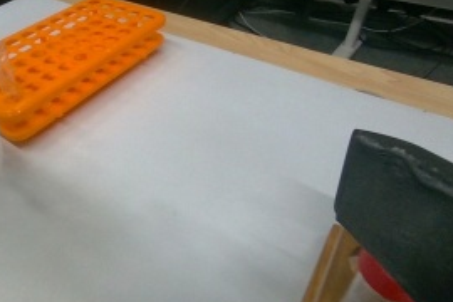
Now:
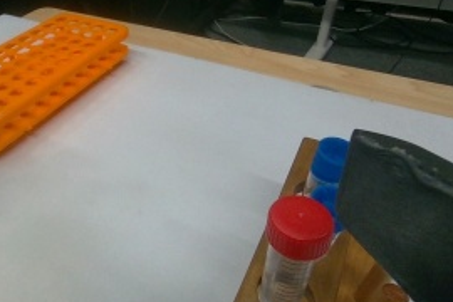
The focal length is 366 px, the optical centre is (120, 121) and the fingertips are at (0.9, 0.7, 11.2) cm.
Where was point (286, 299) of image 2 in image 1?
out of view
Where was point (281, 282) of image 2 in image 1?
out of view
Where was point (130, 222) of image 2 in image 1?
[163, 223]
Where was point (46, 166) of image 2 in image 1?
[75, 157]
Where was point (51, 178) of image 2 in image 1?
[81, 170]
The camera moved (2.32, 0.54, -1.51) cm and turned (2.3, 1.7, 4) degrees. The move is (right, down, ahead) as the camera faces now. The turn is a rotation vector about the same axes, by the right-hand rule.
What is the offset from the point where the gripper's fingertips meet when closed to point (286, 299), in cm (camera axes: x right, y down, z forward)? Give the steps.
Same point in image 1: out of view, so can't triangulate
Estimated depth ~ 14.0 cm
Right of the camera = (x - centre x) * depth / focal length = (286 - 120) * 14.0 / 366 = 6.3 cm
Down from the camera = (y - centre y) * depth / focal length = (299 - 121) * 14.0 / 366 = 6.8 cm
From the fingertips = (right, down, depth) - fingertips = (6.3, 6.8, 14.0) - (0.9, 0.7, 11.2) = (5.4, 6.1, 2.8) cm
Between the fingers? no
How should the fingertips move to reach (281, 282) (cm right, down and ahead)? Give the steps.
Same point in image 1: out of view, so can't triangulate
Estimated depth ~ 13.7 cm
Right of the camera = (x - centre x) * depth / focal length = (281 - 120) * 13.7 / 366 = 6.0 cm
Down from the camera = (y - centre y) * depth / focal length = (282 - 121) * 13.7 / 366 = 6.0 cm
From the fingertips = (right, down, depth) - fingertips = (6.0, 6.0, 13.7) - (0.9, 0.7, 11.2) = (5.1, 5.3, 2.5) cm
Between the fingers? no
